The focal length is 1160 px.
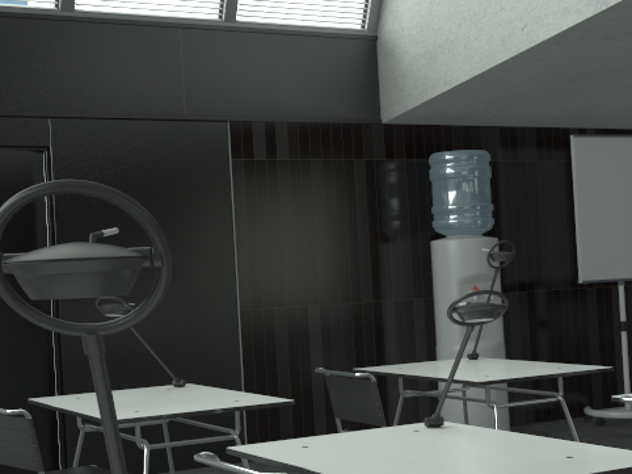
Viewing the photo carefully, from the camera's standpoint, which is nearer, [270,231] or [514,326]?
[270,231]

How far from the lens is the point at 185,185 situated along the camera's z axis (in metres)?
6.60

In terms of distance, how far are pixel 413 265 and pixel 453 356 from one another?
2.15 feet

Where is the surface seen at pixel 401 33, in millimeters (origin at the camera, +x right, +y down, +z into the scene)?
(517, -1230, 7106)

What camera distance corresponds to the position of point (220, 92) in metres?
6.73

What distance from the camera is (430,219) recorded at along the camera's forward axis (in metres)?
7.44

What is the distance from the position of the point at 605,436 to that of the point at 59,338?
3354 mm

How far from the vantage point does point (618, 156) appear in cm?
776

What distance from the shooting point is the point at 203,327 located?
661cm

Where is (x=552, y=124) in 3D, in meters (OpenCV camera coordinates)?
(1.59, -0.76, 7.92)

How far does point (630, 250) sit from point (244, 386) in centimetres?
280

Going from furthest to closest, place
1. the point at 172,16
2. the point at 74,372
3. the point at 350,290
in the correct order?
the point at 350,290 > the point at 172,16 > the point at 74,372

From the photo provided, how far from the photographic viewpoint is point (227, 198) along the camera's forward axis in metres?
6.73

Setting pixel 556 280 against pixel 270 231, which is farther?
pixel 556 280

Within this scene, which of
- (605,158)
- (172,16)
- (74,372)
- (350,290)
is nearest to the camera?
(74,372)

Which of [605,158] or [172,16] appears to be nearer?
[172,16]

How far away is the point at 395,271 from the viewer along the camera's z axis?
23.9 feet

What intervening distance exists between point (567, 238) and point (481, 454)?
542 centimetres

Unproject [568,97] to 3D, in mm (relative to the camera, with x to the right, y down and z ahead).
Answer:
(1551, -855, 7275)

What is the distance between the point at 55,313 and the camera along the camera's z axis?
6193 mm

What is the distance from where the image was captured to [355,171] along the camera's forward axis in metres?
7.18

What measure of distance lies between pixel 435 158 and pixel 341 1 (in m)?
1.11

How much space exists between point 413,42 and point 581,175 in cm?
149
